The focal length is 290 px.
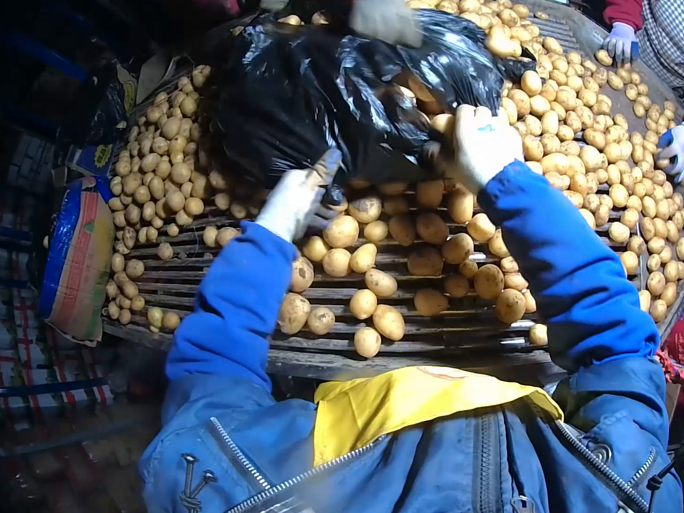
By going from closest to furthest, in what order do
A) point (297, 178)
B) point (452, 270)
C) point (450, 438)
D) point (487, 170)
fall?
point (450, 438) < point (487, 170) < point (297, 178) < point (452, 270)

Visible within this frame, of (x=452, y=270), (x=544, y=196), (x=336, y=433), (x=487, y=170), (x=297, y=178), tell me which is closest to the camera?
(x=336, y=433)

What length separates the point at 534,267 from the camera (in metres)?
0.244

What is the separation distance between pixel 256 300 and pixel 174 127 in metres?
0.630

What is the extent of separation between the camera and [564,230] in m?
0.214

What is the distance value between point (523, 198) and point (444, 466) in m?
0.250

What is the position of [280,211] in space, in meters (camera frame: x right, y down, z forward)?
(-0.077, -0.055, 0.349)

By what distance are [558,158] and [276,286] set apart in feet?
1.728

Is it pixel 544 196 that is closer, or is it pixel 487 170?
pixel 544 196

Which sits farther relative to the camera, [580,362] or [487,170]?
[487,170]

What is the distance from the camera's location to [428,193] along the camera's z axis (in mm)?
461

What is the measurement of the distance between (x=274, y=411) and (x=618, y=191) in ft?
2.233

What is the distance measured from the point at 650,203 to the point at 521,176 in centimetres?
47.4

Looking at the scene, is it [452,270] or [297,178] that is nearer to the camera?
[297,178]

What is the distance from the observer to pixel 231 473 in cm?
12.8

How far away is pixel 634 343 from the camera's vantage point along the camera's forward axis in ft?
0.493

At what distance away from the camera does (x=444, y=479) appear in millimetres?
115

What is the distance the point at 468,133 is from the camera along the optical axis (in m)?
0.291

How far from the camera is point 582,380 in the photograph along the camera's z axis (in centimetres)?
17.0

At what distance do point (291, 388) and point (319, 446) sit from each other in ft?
2.659

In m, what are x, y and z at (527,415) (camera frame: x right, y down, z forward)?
(0.131, 0.118, 0.155)

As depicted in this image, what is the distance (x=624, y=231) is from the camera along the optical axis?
1.205 feet

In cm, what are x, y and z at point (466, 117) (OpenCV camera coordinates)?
(14.6, -17.3, 30.0)
